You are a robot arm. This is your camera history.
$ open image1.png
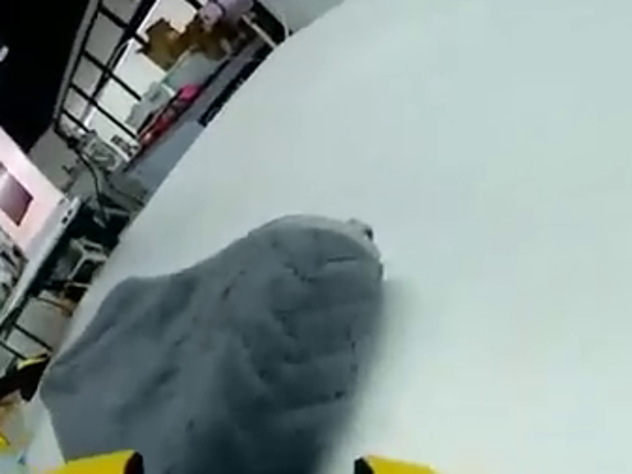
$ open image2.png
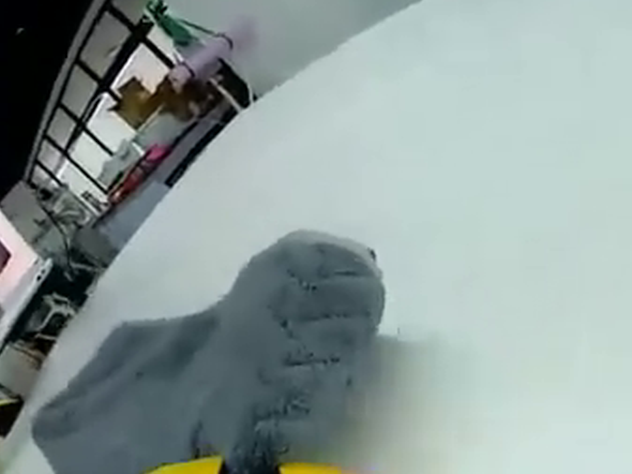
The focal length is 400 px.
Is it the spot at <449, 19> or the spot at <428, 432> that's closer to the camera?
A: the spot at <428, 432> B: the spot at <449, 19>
A
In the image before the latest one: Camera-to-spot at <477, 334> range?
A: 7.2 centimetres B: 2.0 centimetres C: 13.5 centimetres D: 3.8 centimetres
C
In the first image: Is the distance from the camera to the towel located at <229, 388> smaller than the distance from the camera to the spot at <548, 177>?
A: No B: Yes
B
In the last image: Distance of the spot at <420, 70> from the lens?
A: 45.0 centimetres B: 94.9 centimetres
A
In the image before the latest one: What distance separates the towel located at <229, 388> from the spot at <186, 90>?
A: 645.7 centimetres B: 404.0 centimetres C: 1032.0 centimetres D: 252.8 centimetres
D
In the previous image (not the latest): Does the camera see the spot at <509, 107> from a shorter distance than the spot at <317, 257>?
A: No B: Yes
A
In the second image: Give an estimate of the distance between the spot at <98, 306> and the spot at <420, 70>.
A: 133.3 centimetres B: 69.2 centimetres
B
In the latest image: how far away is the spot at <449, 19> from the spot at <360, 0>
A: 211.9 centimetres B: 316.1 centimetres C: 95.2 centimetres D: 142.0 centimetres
A
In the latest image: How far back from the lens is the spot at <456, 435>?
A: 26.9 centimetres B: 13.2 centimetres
B
